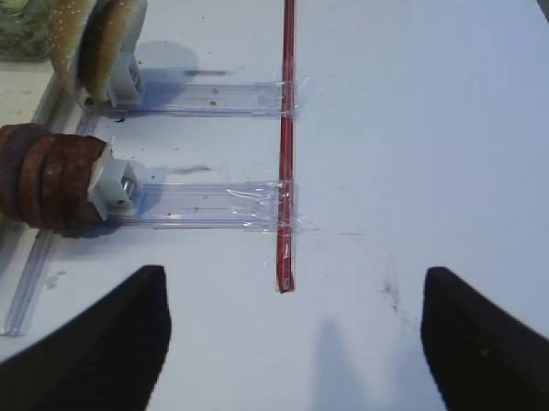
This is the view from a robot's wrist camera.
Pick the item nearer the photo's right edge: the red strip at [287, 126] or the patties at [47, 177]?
The red strip
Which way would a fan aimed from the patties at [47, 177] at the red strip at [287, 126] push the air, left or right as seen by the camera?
Right
